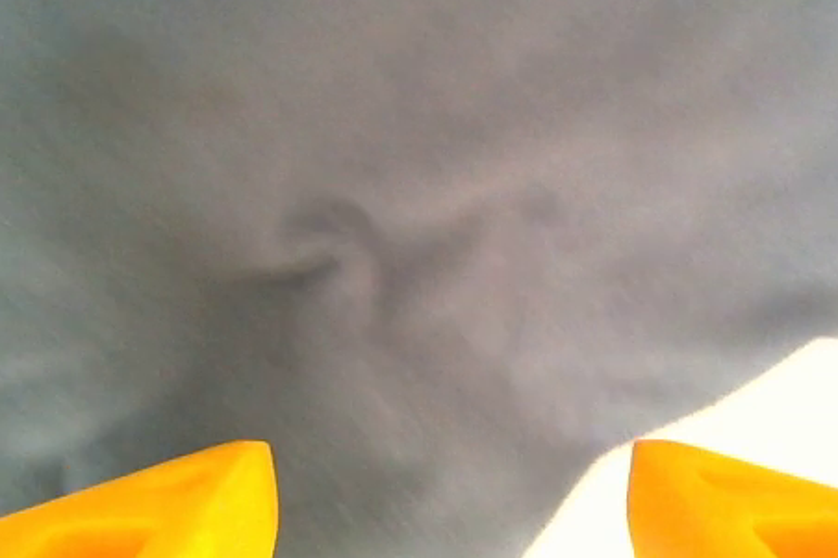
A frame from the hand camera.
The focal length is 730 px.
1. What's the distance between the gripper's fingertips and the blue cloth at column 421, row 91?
The fingertips are 6.2 centimetres from the blue cloth at column 421, row 91.
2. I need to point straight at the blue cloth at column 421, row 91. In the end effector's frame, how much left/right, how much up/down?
In the gripper's frame, pointing the fingers straight at the blue cloth at column 421, row 91 calls for a shift of 0.5 centimetres left and 3.5 centimetres up.
